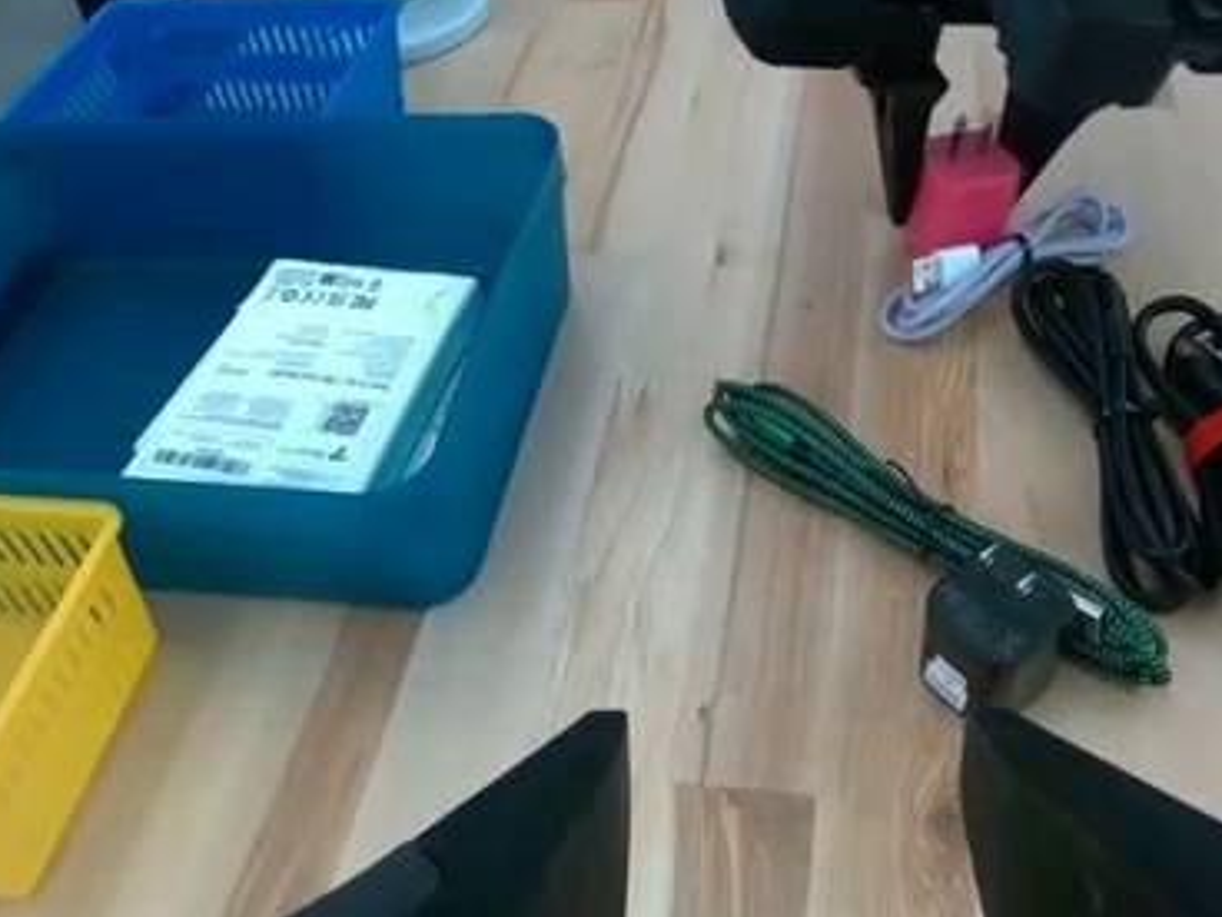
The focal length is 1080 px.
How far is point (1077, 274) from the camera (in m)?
0.386
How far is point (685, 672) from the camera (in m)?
0.329
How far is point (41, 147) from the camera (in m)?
0.436
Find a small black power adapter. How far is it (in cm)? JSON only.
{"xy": [1001, 612], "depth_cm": 28.4}
